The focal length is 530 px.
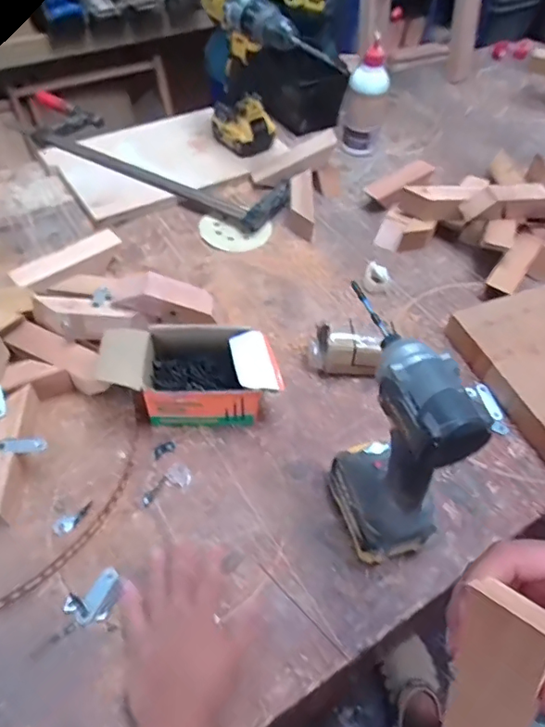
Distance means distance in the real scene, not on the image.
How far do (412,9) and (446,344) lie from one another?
7.374 feet

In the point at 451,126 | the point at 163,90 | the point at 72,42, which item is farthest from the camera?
the point at 163,90

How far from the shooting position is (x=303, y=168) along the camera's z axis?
969mm

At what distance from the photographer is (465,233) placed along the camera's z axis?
0.884m

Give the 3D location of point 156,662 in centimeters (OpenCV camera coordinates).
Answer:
(-10.0, 25.8, 45.6)

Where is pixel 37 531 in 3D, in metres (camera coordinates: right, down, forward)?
(-0.248, 0.177, 0.557)

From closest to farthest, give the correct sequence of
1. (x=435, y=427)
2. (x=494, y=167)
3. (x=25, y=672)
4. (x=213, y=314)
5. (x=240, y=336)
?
1. (x=435, y=427)
2. (x=25, y=672)
3. (x=240, y=336)
4. (x=213, y=314)
5. (x=494, y=167)

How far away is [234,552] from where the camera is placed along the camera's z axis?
0.557 meters

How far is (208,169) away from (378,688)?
116.7 centimetres

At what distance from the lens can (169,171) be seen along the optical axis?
1023mm

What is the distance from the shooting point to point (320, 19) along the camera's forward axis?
1.430 m

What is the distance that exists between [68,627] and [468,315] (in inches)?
24.13

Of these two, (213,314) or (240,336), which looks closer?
(240,336)

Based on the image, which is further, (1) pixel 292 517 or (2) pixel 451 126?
(2) pixel 451 126

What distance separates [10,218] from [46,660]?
0.698m

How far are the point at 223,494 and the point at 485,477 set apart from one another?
30.9 centimetres

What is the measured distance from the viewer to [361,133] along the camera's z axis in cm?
105.3

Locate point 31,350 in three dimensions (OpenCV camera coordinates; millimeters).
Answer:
(-309, -17, 676)

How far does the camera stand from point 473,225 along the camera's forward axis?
85.5 centimetres

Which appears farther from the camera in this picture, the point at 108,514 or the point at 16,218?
the point at 16,218

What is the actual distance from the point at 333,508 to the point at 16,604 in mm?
334

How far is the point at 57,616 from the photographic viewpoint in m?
0.508

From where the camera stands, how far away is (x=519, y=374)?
670mm
